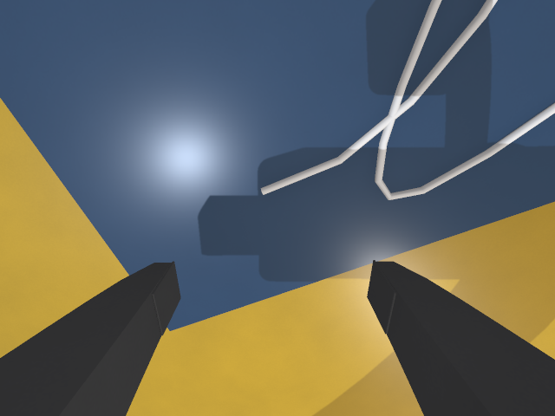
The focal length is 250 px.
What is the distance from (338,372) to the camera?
0.525 feet

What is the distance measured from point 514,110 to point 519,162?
2.3 centimetres

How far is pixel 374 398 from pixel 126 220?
0.617ft

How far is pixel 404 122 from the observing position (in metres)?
0.11

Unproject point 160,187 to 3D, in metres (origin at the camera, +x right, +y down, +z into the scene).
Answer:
(-0.054, -0.010, 0.117)

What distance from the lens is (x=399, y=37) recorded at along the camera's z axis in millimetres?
97

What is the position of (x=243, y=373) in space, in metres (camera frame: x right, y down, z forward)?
(-0.022, 0.105, 0.161)

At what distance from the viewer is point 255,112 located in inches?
4.16

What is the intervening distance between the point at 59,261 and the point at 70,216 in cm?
2.9

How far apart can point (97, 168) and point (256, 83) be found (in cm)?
8.0

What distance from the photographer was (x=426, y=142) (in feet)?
0.36

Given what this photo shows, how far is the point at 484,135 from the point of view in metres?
0.11

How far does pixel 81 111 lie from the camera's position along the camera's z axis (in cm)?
10.6

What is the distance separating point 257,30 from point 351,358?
178 millimetres

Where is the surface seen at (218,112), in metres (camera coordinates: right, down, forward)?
(-0.025, -0.040, 0.106)

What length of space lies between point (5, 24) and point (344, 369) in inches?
9.18

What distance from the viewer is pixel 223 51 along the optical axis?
98 millimetres

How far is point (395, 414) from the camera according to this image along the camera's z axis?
0.17 m
